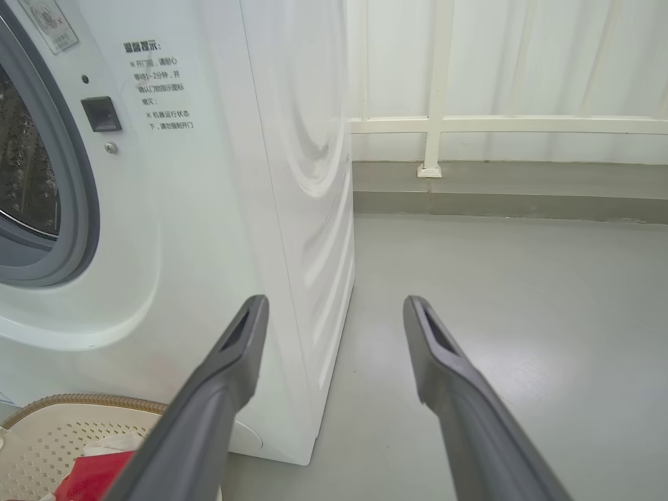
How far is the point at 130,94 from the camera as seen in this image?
0.600 ft

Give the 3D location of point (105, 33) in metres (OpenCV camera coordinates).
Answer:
(-0.118, -0.112, 0.167)

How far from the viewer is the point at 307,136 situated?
326 millimetres

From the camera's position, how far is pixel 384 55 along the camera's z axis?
0.902m

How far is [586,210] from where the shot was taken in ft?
3.057

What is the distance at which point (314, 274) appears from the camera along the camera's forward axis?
39.7 centimetres

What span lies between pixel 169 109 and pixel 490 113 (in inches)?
38.91

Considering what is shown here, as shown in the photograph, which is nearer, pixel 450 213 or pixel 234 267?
pixel 234 267

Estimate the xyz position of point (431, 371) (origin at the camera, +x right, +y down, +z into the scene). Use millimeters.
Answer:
(23, 29, 82)

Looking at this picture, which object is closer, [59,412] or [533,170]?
[59,412]

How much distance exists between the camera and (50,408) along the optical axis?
404 mm

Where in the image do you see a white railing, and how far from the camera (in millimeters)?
(435, 125), 922 millimeters

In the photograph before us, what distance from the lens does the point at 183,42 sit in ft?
0.537

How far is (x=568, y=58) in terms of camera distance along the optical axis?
33.84 inches

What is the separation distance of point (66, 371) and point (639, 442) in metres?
0.754

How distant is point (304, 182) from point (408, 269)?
55.2 centimetres

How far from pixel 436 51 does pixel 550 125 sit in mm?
365

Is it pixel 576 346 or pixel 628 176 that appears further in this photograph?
pixel 628 176
